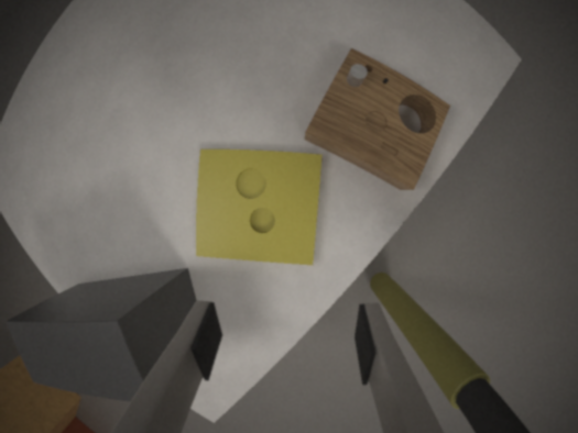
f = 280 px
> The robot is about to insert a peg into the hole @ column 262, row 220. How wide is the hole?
about 3.2 centimetres
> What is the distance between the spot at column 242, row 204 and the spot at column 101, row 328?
about 21.5 centimetres
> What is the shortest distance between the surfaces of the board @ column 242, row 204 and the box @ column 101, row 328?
about 2.7 centimetres
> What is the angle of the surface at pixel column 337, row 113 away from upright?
about 90°
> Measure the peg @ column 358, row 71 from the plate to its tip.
about 2.6 centimetres
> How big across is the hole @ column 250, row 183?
about 3.8 centimetres
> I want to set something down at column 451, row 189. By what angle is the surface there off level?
about 0°
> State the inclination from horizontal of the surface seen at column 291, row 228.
about 0°
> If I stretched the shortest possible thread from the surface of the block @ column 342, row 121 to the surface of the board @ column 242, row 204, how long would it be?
about 0.9 centimetres
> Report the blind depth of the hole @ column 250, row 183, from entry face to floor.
about 0.6 centimetres
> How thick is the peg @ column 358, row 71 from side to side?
about 1.8 centimetres
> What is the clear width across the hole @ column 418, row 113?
about 5.0 centimetres
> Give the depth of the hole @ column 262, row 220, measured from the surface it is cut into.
about 1.0 centimetres
